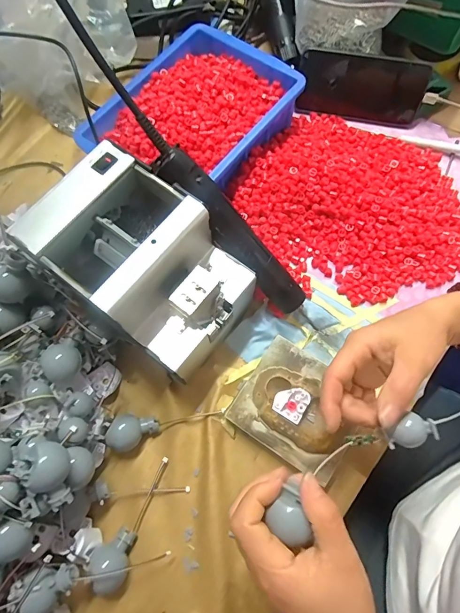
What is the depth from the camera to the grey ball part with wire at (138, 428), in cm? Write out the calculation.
Edges: (113, 418), (223, 414)
Physical size parallel to the image plane ≈ 11.1 cm
Apparent size = √((223 - 113)² + (418 - 414)²) = 110 px
Focal length ≈ 380 px
Depth = focal length · physical size / apparent size = 380 · 11.1 / 110 = 38.3 cm
